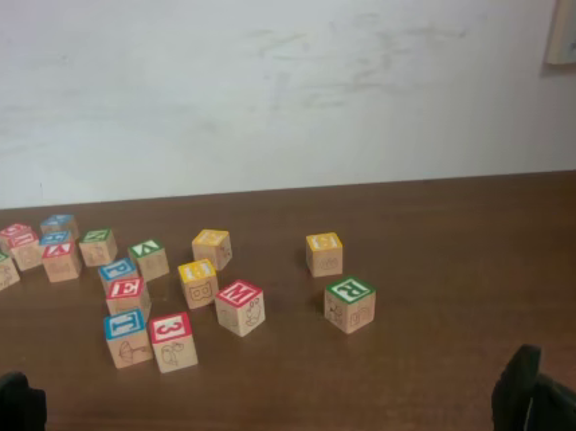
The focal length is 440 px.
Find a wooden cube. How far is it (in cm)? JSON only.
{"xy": [241, 309], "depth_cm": 35.2}
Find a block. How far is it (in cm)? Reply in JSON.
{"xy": [351, 294], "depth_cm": 34.7}
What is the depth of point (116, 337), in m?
0.331
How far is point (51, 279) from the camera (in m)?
0.468
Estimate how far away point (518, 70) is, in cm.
53.2
